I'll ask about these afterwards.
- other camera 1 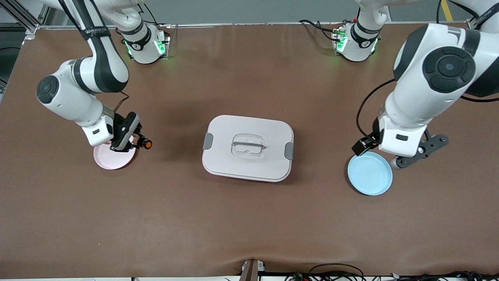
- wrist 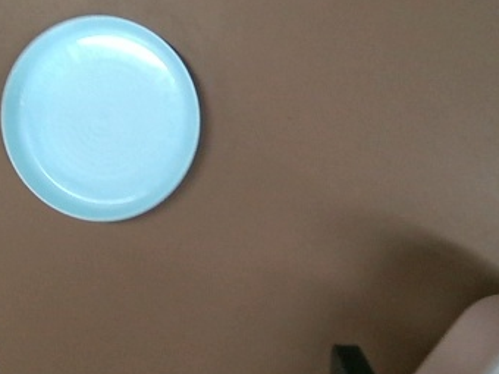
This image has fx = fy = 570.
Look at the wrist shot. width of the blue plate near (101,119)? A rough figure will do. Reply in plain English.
The width of the blue plate near (101,119) is 19 centimeters.
